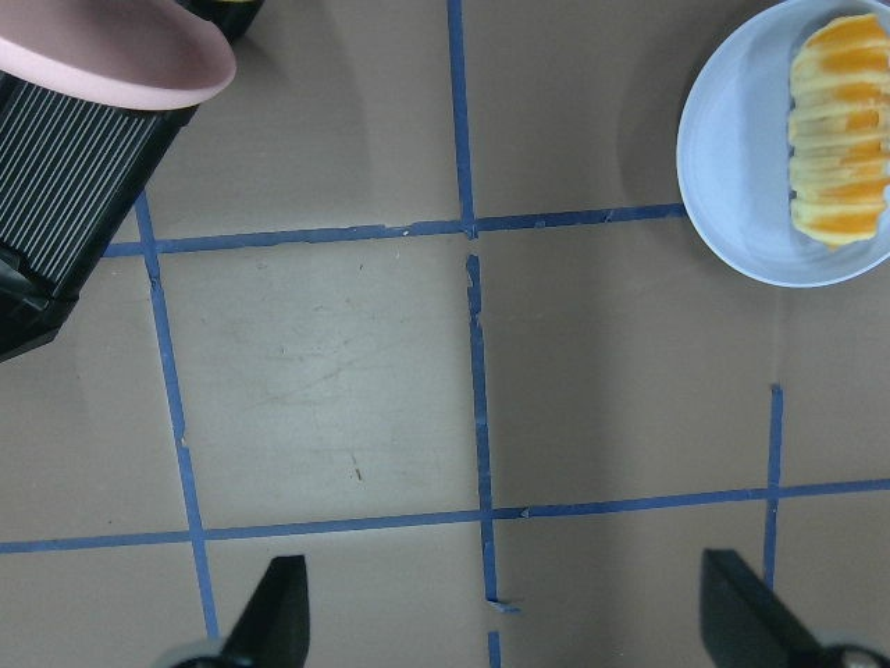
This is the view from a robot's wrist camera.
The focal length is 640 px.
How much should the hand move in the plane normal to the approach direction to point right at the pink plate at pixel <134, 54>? left: 0.189 m, up: 0.190 m
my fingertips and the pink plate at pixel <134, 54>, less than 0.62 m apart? yes
